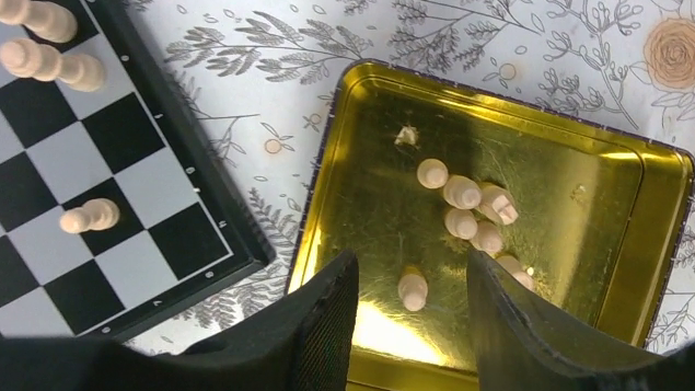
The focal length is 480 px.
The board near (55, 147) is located 207 millimeters from the end effector's fingertips.
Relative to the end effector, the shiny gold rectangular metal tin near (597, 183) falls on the right.
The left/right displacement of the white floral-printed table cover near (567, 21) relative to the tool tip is 84 millimeters to the right.
